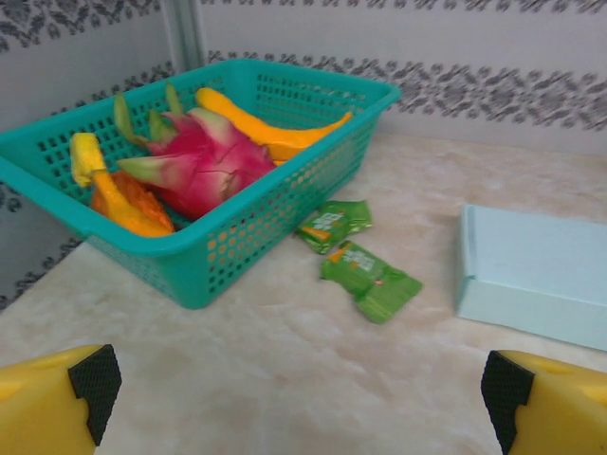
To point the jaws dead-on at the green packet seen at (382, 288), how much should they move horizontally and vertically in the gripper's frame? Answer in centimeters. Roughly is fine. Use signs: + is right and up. [7, -11]
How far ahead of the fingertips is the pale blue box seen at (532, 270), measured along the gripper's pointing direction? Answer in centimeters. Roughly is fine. 17
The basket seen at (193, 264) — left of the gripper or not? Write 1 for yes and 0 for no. 1
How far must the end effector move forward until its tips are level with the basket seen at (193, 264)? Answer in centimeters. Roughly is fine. 14
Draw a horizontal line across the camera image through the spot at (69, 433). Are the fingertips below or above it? above
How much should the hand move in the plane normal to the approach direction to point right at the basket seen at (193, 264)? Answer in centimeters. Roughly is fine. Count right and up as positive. [-7, -6]
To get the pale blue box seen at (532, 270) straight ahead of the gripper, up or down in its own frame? down
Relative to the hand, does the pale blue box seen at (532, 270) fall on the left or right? right
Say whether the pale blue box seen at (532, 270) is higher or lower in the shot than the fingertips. higher
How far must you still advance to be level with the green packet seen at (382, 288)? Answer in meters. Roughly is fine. 0.19
